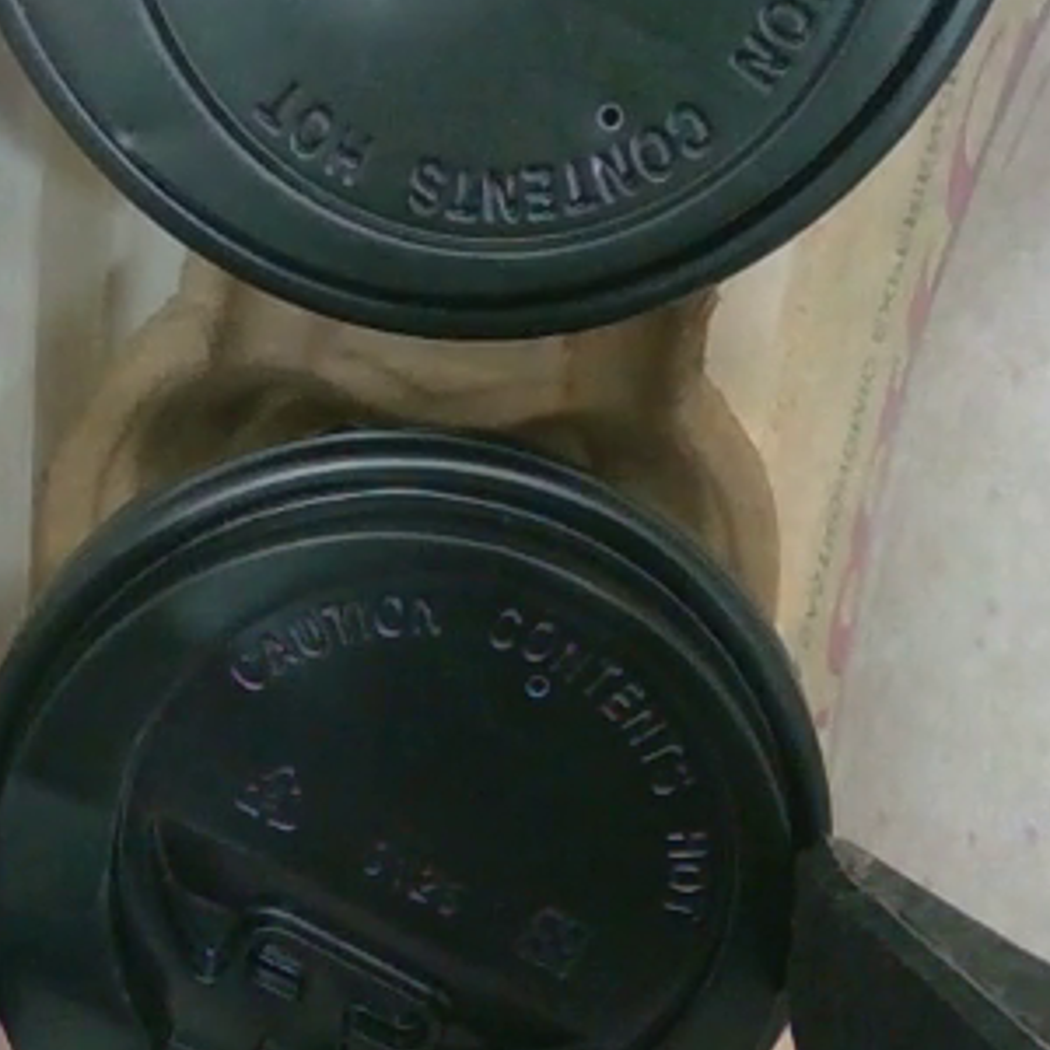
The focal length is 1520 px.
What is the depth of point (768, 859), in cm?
13.6
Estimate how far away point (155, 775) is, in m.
0.138
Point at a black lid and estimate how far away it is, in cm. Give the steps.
Position in the image: (477, 68)
Edge pixels: (36, 80), (943, 80)
Apparent span = 943 − 36 = 907 px
True span ≈ 6.9 cm
Depth = focal length × true span ÷ apparent span = 1520 × 6.9 ÷ 907 = 11.6 cm
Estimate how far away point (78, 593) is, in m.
0.134
